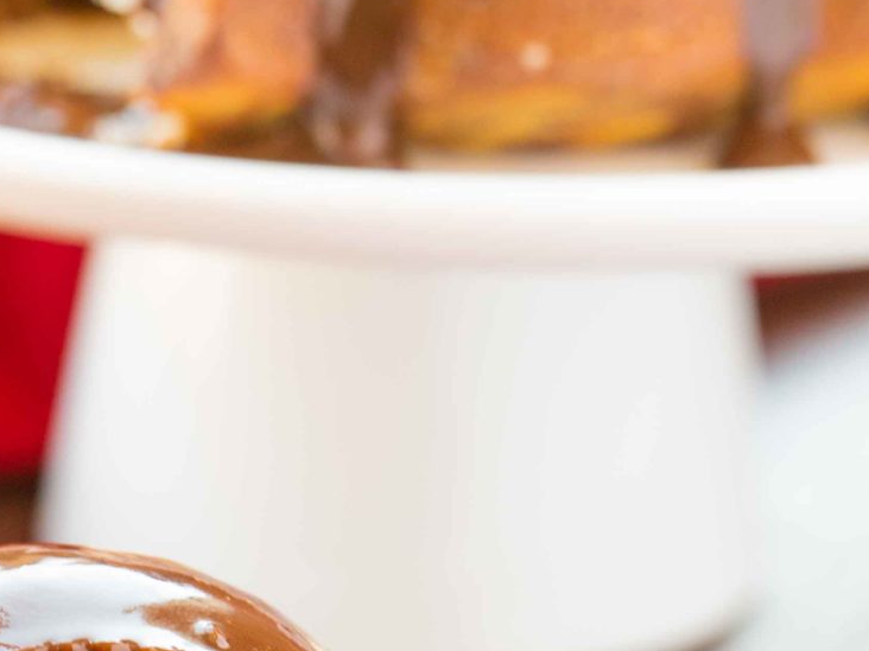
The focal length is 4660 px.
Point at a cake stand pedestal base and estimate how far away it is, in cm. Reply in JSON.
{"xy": [420, 454], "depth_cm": 75.8}
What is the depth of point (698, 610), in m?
0.78
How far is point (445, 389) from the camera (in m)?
0.76
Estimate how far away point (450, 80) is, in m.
0.68
